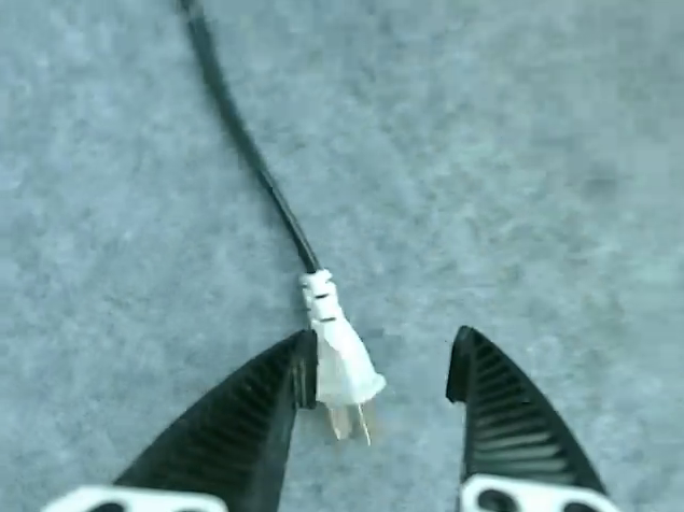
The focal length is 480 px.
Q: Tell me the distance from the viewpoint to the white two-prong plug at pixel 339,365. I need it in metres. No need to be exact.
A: 0.15 m.
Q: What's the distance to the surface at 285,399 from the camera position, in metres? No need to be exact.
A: 0.10 m.
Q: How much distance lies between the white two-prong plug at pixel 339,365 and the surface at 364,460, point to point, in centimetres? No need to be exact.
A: 4 cm.
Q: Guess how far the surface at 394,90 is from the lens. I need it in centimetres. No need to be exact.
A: 14 cm.
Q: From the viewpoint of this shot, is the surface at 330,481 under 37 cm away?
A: Yes.
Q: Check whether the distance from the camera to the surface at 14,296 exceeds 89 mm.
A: Yes.
